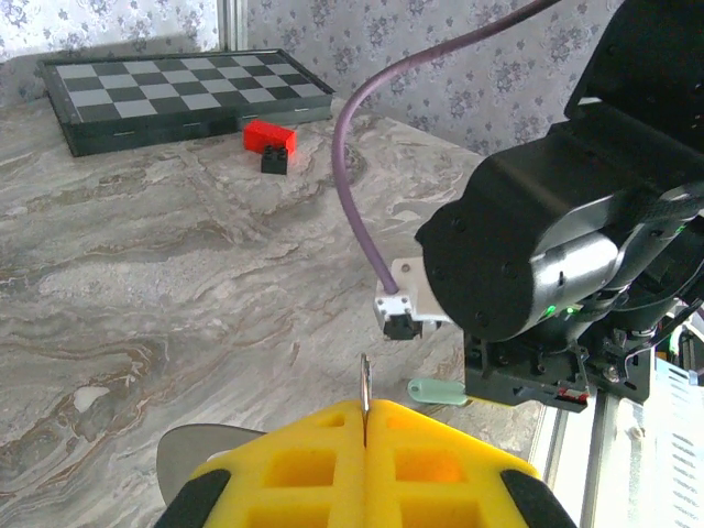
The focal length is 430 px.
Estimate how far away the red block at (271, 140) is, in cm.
54.1
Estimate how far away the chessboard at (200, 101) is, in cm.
54.1
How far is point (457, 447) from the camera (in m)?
0.070
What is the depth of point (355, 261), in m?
0.445
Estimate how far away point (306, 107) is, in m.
0.625
